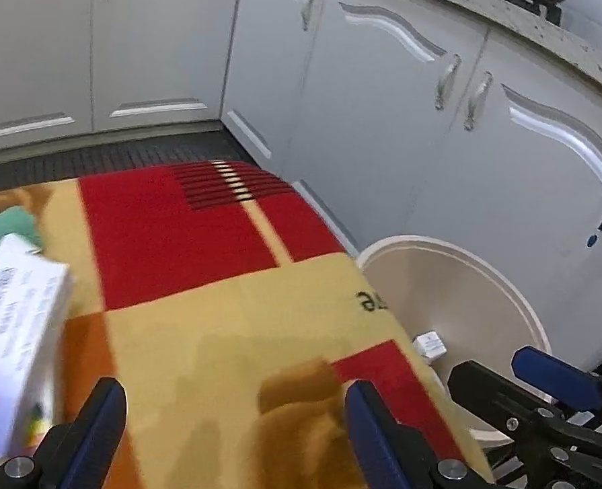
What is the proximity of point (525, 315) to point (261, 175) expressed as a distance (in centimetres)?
36.1

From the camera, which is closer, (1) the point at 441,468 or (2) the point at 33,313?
(1) the point at 441,468

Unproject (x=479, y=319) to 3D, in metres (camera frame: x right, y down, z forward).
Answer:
(0.244, 0.094, 0.518)

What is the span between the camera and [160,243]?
11.22 inches

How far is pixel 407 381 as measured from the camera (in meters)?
0.25

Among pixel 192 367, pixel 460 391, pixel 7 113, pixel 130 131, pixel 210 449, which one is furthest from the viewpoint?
pixel 130 131

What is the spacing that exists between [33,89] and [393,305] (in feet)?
3.91

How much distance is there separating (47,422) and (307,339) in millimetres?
160

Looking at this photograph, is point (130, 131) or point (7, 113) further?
point (130, 131)

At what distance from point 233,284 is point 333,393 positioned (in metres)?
0.10

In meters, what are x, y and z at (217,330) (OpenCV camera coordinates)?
(-0.050, 0.052, 0.242)

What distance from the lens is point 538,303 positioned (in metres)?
0.58

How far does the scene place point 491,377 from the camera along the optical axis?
0.15 m

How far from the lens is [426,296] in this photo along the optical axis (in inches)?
21.50

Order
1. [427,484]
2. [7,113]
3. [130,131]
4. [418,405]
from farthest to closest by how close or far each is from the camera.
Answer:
[130,131] → [7,113] → [418,405] → [427,484]

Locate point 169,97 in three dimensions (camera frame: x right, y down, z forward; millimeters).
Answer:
(-436, -519, 1318)

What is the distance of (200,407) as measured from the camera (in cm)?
20.2

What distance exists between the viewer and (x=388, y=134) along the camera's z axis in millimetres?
809

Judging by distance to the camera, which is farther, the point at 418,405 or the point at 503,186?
the point at 503,186

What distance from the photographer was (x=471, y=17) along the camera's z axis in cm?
57.6

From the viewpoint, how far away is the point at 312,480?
0.19 meters

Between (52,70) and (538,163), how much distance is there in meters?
1.26

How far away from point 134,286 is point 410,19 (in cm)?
70.8
